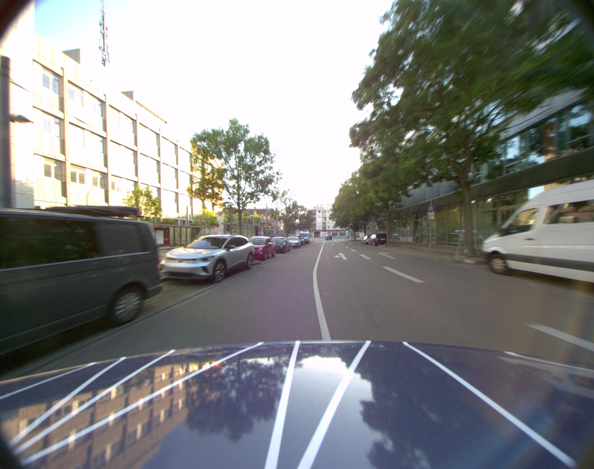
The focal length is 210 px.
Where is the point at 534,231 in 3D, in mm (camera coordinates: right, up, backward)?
(6384, 132, -5621)

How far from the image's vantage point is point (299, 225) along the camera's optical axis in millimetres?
35478

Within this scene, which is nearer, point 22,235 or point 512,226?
point 22,235

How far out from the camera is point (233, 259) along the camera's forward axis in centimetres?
812

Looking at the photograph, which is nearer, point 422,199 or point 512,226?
point 512,226

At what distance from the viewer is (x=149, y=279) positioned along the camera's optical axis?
13.9 feet

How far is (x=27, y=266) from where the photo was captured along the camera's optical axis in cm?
260

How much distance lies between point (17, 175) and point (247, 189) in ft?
71.5

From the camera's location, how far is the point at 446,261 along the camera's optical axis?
9.97m

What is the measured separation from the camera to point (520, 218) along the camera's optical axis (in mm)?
6180

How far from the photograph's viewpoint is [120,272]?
3.62 m

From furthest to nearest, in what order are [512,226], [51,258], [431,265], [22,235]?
[431,265] > [512,226] > [51,258] > [22,235]

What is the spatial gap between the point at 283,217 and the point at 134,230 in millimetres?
19599

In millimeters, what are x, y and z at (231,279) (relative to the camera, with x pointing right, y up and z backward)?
(-2646, -1674, -8252)

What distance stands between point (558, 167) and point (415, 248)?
10.9m

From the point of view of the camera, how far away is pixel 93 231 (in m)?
3.32

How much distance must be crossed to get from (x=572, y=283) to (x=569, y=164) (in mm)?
6117

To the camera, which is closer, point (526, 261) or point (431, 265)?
point (526, 261)

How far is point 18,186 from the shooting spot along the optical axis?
1749 cm

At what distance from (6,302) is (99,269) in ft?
3.35

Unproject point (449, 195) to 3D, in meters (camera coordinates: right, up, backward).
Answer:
(10.77, 2.92, -14.81)

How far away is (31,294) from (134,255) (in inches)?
59.4

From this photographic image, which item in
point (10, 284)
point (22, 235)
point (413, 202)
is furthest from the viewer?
point (413, 202)
